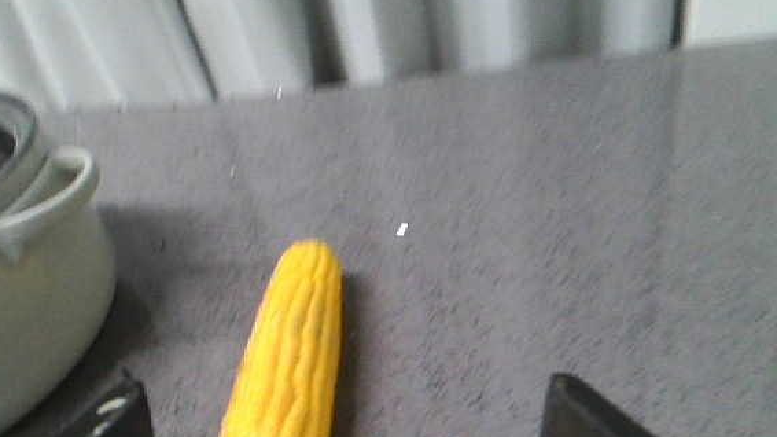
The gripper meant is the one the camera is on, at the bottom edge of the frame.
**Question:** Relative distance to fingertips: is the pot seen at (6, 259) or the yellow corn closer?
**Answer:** yellow corn

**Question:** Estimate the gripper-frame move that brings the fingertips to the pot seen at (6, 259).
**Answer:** 0.164 m to the left, 0.055 m down and 0.215 m forward

